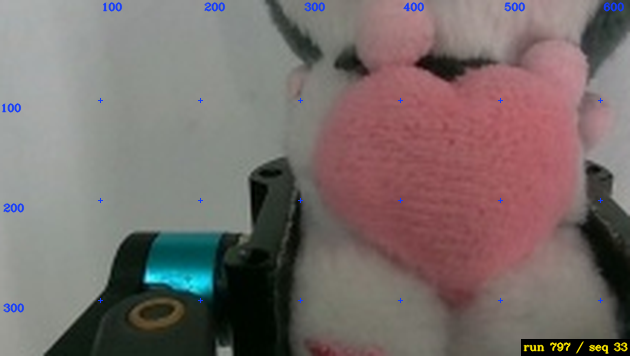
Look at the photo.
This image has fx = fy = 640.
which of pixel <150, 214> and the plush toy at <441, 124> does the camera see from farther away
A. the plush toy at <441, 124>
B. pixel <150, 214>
B.

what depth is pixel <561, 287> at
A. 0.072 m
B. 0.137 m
A.

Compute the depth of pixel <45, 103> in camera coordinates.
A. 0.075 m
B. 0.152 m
B.

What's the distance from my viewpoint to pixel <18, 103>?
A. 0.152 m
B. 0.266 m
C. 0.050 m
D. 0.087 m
A.

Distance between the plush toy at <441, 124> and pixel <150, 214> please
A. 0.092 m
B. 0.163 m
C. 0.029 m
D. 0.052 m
A.

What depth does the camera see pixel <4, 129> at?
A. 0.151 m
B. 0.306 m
A.

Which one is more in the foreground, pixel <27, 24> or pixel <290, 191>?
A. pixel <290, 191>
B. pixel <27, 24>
A.

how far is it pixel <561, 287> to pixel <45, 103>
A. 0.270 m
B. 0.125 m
B.

